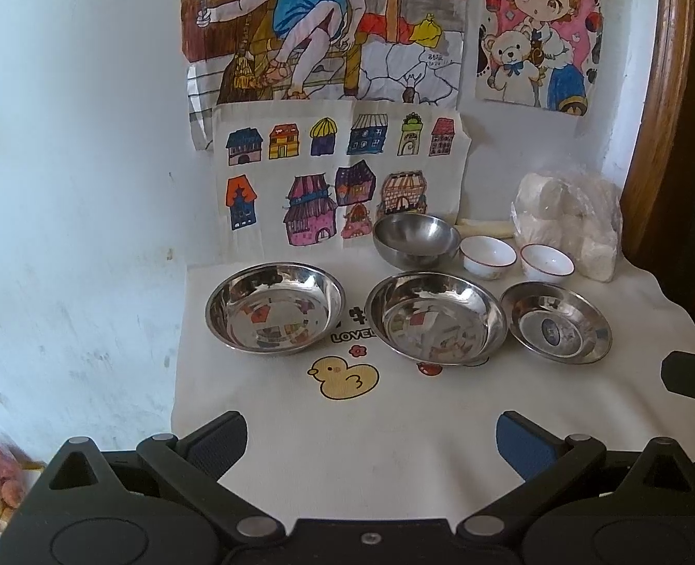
* **point (159,386) distance from viewpoint:** 26.5 in
* **greater camera distance (point (66,472), point (375,135)):** point (375,135)
* **real distance point (375,482) to point (375,135):** 17.3 in
* **point (66,472) → point (197,299) length:** 17.6 in
* **extra depth of point (197,299) over point (375,482):** 7.9 in
* **camera depth of point (262,198):** 20.9 in
* **point (376,158) range from camera:** 21.2 in
